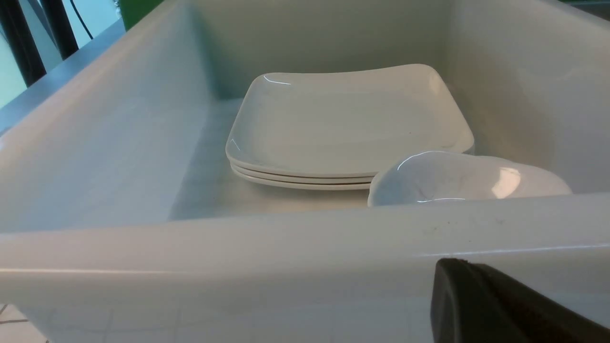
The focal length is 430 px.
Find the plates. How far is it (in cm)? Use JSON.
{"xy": [343, 119], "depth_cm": 48.6}
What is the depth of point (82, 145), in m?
0.29
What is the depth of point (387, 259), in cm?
13.8
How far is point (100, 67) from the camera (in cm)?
34.1
